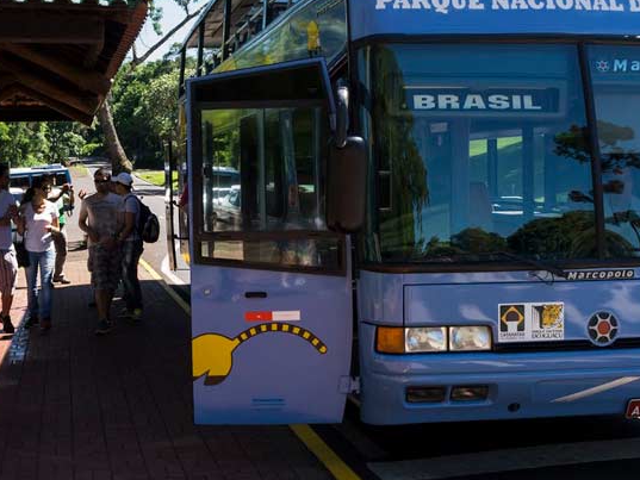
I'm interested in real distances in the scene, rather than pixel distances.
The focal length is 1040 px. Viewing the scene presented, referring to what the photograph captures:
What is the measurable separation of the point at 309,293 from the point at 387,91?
4.31 feet

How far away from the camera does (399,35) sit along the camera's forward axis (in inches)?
231

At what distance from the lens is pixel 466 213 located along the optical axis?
5.91m

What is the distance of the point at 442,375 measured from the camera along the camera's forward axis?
5850 millimetres

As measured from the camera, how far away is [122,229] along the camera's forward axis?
37.4 feet

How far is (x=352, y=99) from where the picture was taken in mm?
5960

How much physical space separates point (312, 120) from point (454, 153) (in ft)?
2.96

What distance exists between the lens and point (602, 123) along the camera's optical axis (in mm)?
6010

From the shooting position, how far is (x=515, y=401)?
5969 mm

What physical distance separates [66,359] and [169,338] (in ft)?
5.02

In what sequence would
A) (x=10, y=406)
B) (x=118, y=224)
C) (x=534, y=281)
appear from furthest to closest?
(x=118, y=224)
(x=10, y=406)
(x=534, y=281)

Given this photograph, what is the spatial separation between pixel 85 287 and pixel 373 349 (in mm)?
11654

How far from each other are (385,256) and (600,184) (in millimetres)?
1298

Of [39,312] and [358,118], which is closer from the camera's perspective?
[358,118]

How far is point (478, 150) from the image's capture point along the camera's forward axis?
587cm

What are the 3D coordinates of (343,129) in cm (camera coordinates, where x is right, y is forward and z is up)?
(14, 592, 63)

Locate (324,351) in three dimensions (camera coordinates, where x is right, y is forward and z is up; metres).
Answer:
(0.03, 6.30, -0.66)

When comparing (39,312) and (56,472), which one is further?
(39,312)

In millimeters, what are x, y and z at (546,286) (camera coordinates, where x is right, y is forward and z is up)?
(1259, 5894, -254)

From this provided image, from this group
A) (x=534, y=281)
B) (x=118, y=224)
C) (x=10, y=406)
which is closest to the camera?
(x=534, y=281)

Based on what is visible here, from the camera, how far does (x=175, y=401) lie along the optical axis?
8419mm

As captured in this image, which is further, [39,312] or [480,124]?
[39,312]

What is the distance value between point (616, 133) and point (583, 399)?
5.00 feet
